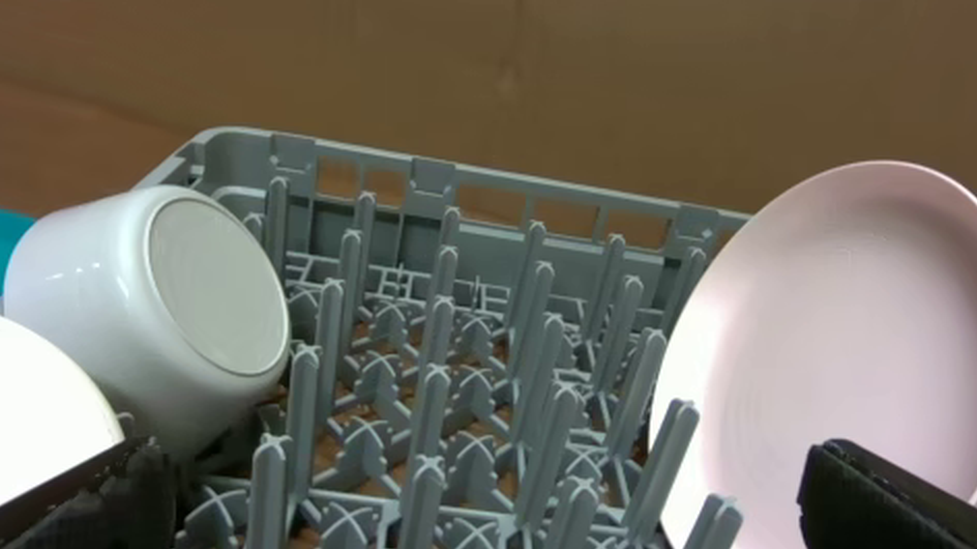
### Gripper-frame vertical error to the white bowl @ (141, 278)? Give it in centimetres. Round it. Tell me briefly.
The gripper should go 4 cm down.

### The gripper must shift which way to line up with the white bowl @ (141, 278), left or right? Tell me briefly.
left

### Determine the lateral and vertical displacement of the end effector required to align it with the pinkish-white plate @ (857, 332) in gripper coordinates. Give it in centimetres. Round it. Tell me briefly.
You'd move 16 cm to the right and 9 cm down.

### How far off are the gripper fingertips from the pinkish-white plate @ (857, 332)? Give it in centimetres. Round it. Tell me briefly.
Close to 25 cm.

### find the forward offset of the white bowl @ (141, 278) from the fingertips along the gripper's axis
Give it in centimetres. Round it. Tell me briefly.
Estimated 14 cm.

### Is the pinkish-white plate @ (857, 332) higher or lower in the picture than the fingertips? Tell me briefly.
The pinkish-white plate @ (857, 332) is higher in the picture.

